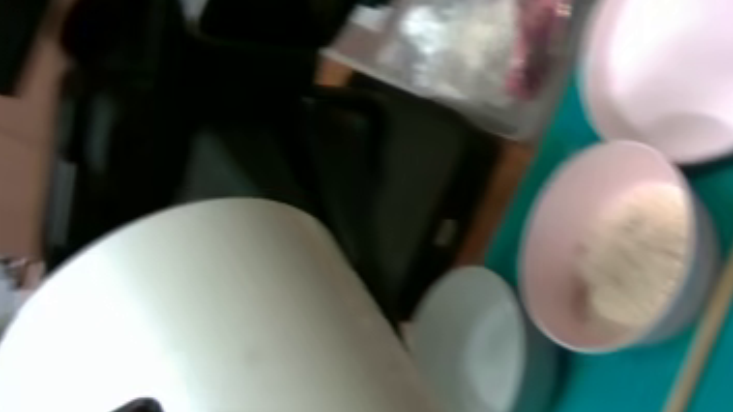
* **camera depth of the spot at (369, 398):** 11.4cm
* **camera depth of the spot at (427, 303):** 47.6cm
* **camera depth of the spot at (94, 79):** 18.3cm
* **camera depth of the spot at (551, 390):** 40.7cm
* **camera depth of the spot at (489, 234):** 51.7cm
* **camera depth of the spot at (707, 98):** 37.1cm
